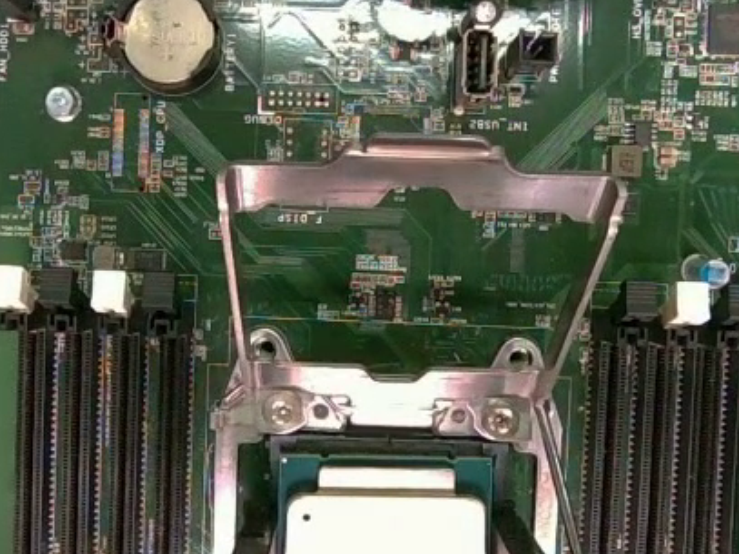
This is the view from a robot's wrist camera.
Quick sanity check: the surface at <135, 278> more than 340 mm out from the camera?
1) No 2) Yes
1
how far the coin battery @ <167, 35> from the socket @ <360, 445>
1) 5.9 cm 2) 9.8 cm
2
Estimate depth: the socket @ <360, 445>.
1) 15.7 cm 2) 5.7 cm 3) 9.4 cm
1
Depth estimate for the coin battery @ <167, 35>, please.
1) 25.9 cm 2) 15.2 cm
2
